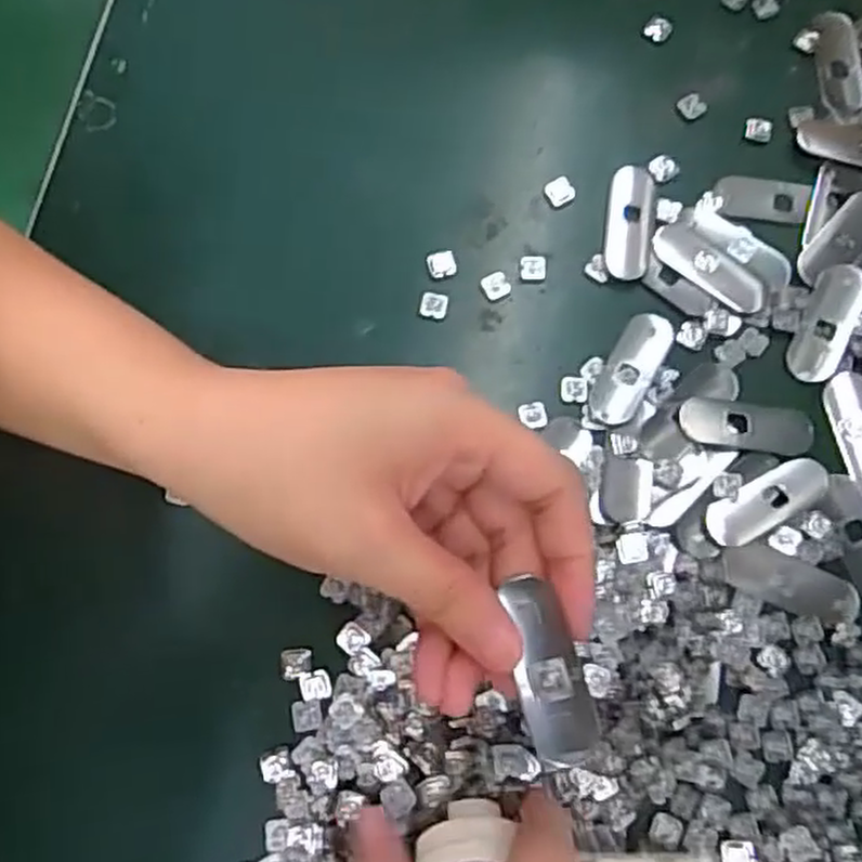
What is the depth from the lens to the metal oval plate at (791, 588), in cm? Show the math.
Edge pixels: (721, 553), (857, 615)
True span across the line of sight ≈ 5.4 cm
Apparent span = √((857 − 721)² + (615 − 553)²) = 149 px
Focal length ≈ 820 px
Distance = focal length × true span ÷ apparent span = 820 × 5.4 ÷ 149 = 29.7 cm
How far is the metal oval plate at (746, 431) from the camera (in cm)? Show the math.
Edge pixels: (678, 418), (814, 436)
True span across the line of sight ≈ 5.2 cm
Apparent span = √((814 − 678)² + (436 − 418)²) = 137 px
Distance = focal length × true span ÷ apparent span = 820 × 5.2 ÷ 137 = 31.1 cm
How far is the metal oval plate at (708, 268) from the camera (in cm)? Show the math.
Edge pixels: (657, 230), (762, 310)
True span across the line of sight ≈ 5.3 cm
Apparent span = √((762 − 657)² + (310 − 230)²) = 132 px
Distance = focal length × true span ÷ apparent span = 820 × 5.3 ÷ 132 = 32.9 cm
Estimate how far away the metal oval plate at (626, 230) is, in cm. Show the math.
Edge pixels: (635, 166), (624, 282)
True span across the line of sight ≈ 4.7 cm
Apparent span = √((635 − 624)² + (282 − 166)²) = 117 px
Distance = focal length × true span ÷ apparent span = 820 × 4.7 ÷ 117 = 32.9 cm
